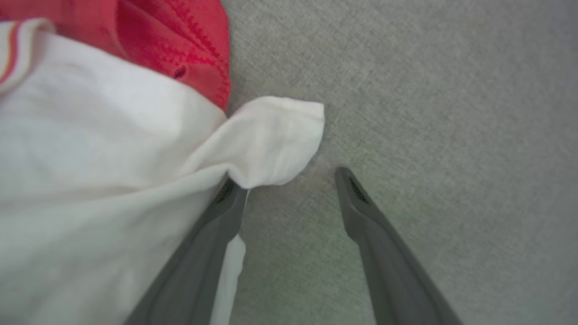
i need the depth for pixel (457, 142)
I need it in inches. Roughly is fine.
4 inches
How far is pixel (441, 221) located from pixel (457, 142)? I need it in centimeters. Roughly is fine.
4 centimeters
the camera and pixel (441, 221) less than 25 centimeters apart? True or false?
true
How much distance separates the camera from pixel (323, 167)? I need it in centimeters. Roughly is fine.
10 centimeters
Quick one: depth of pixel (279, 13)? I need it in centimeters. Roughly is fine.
8 centimeters
